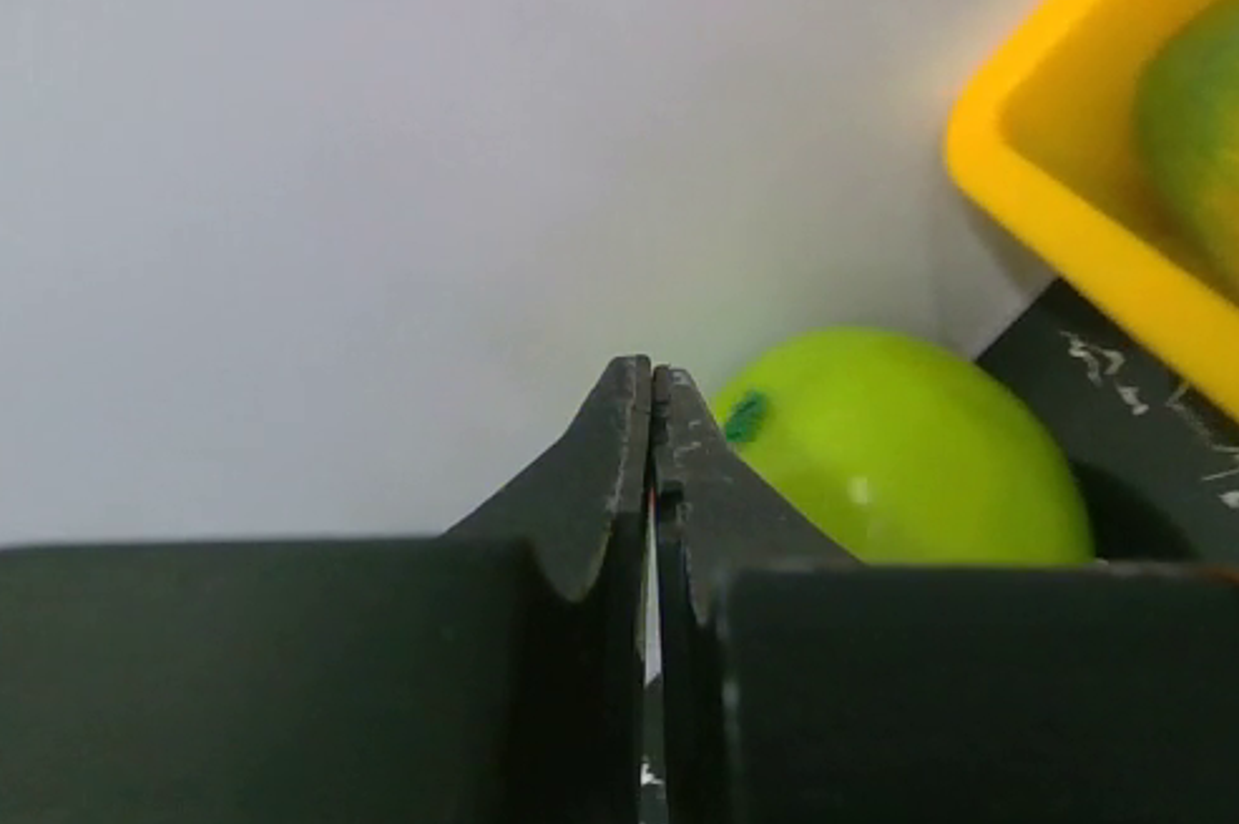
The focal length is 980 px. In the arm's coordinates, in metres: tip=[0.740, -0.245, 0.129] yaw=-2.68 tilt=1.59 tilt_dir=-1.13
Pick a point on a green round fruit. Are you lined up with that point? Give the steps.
Green round fruit: pixel (908, 455)
Going straight down, the gripper lands at: (787, 475)
Error right in the picture: about 0.019 m
Error up in the picture: about 0.000 m
Picture right, in the arm's axes = (cos(yaw), sin(yaw)) = (cos(-2.68), sin(-2.68)) = (-0.895, -0.445)
Picture up, in the arm's axes = (-sin(yaw), cos(yaw)) = (0.445, -0.895)
Move = error right * picture right + error up * picture up = 0.019 * (-0.895, -0.445) + 0.000 * (0.445, -0.895) = (-0.017, -0.008) m
Goal = tip + move = (0.740, -0.245) + (-0.017, -0.008) = (0.723, -0.253) m
Length of the move = sqrt((-0.017)^2 + (-0.008)^2) = 0.019 m
Lined up (within 0.02 m)? 0.019 < 0.02, so yes
